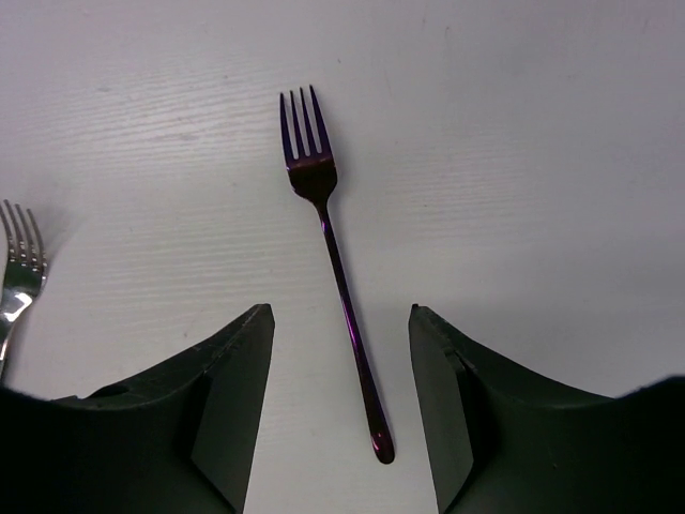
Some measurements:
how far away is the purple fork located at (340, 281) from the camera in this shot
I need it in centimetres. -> Close to 22.5 cm.
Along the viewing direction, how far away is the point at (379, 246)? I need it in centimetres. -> 22.7 cm from the camera.
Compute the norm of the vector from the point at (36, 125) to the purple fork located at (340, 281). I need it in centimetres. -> Roughly 18.8 cm.
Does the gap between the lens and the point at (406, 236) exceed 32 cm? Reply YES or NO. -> NO
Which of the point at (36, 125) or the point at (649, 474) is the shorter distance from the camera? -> The point at (649, 474) is nearer the lens.
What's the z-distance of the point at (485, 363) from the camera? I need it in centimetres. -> About 8.9 cm.
